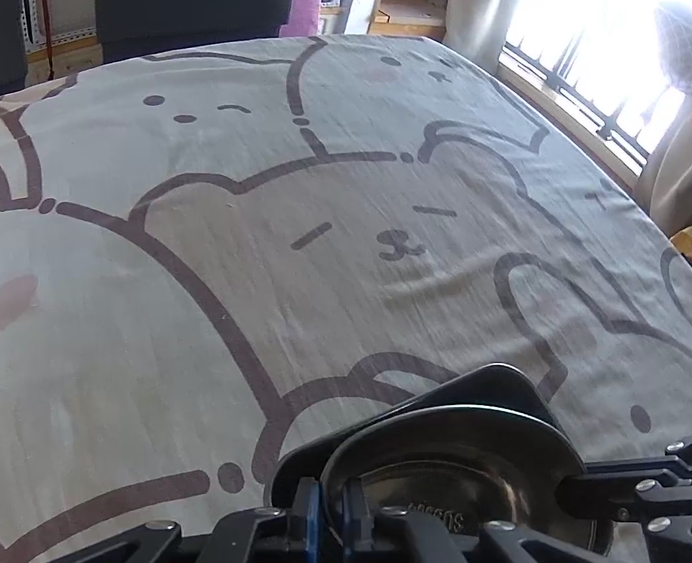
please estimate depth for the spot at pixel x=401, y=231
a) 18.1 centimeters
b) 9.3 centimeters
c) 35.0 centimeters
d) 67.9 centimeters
c)
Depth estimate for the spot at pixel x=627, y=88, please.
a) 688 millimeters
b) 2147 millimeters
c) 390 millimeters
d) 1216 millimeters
b)
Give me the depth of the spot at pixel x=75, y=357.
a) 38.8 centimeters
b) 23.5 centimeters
b)
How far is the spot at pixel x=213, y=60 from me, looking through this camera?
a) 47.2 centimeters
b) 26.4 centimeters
a)
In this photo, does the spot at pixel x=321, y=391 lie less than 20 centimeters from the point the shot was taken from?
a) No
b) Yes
a)
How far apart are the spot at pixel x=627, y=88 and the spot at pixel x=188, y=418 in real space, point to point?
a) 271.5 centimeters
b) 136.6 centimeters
a)
